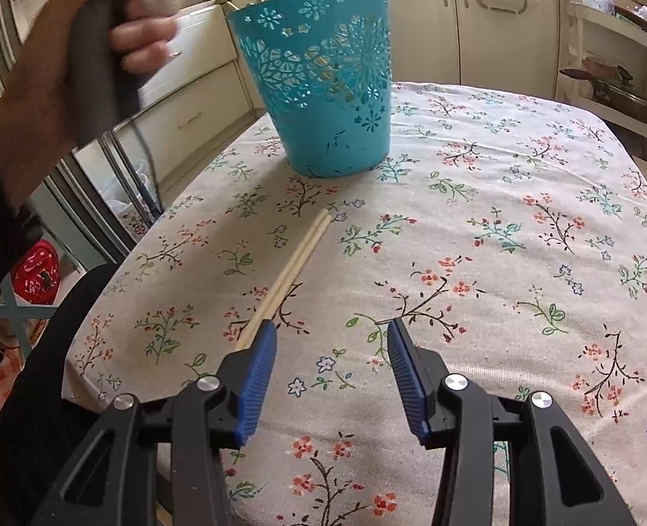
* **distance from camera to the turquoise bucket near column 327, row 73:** 170 millimetres.
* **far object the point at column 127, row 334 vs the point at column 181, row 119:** The point at column 181, row 119.
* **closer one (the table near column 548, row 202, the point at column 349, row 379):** The point at column 349, row 379.
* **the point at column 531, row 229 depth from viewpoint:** 164 millimetres.
